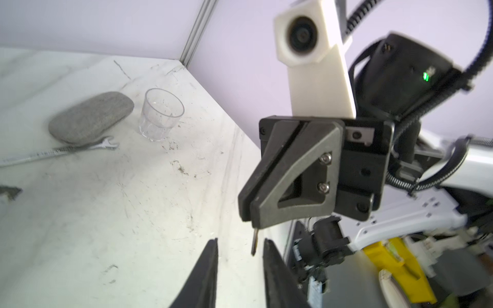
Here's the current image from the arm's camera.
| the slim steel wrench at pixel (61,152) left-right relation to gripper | left |
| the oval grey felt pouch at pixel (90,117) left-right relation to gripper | left |
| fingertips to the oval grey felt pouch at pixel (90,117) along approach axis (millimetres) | 250 |
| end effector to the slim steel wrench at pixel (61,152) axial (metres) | 0.199 |
